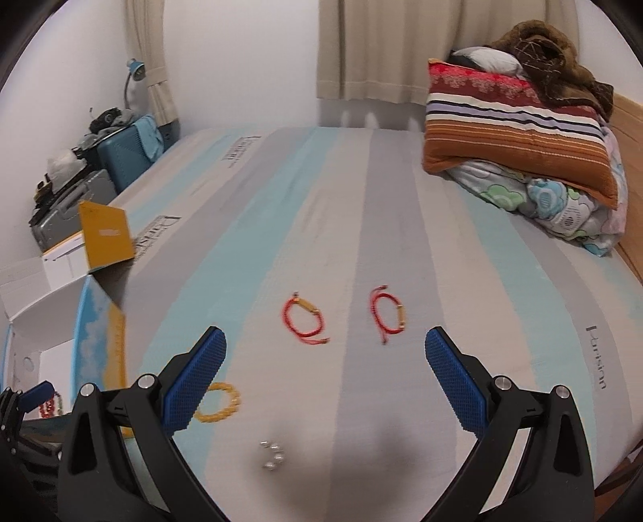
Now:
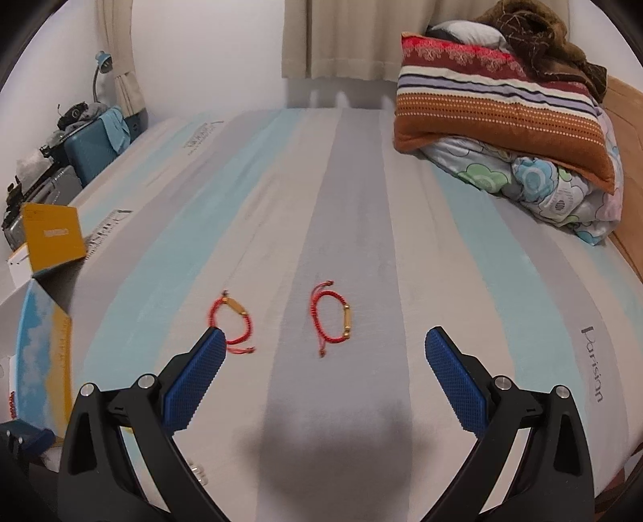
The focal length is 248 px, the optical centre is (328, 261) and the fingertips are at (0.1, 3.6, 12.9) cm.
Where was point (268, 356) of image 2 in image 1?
[340, 345]
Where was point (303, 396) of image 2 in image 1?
[371, 377]
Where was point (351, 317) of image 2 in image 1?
[404, 313]
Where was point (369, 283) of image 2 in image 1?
[415, 287]
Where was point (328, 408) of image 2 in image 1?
[391, 386]
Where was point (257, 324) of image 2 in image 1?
[328, 320]
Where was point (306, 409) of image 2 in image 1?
[373, 388]
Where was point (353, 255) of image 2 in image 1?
[400, 265]
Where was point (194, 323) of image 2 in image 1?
[269, 320]
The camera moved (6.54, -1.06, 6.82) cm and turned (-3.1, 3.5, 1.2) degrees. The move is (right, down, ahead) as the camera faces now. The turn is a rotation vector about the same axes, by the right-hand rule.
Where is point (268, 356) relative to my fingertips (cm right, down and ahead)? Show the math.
Same point in image 1: (340, 345)
Lens distortion: too large to triangulate
Depth by eye ≈ 25.7 cm
Right of the camera ≈ -6.7 cm
Down from the camera ≈ 10.6 cm
Offset = (right, down, depth) - fingertips = (-6.7, 10.6, 25.7) - (0.1, 3.6, 12.9) = (-6.8, 7.0, 12.8) cm
Between the fingers? no
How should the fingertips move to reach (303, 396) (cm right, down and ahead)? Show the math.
Same point in image 1: (371, 377)
Lens distortion: too large to triangulate
Depth by eye ≈ 22.7 cm
Right of the camera ≈ -2.5 cm
Down from the camera ≈ 13.9 cm
Offset = (right, down, depth) - fingertips = (-2.5, 13.9, 22.7) - (0.1, 3.6, 12.9) = (-2.6, 10.3, 9.8) cm
Between the fingers? no
